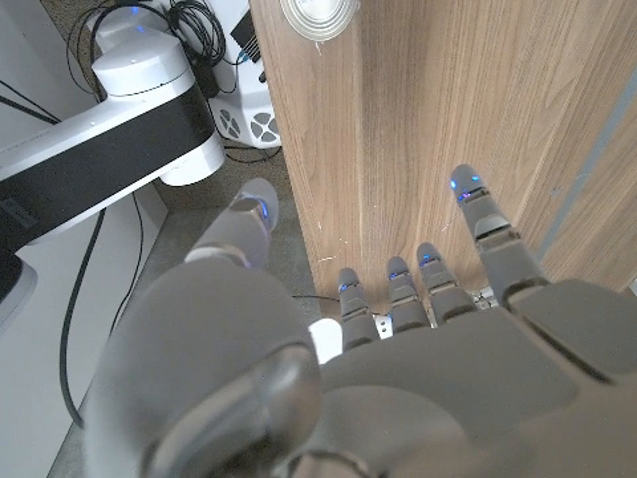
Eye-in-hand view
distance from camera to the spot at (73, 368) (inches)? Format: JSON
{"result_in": 40.9}
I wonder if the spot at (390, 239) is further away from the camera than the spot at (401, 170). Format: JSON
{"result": true}
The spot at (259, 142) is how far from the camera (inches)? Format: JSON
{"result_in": 39.6}
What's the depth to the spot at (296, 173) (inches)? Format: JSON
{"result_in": 18.2}
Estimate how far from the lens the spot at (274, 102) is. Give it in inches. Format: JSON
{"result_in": 15.5}
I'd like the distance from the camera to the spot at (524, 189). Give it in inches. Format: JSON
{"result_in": 18.8}
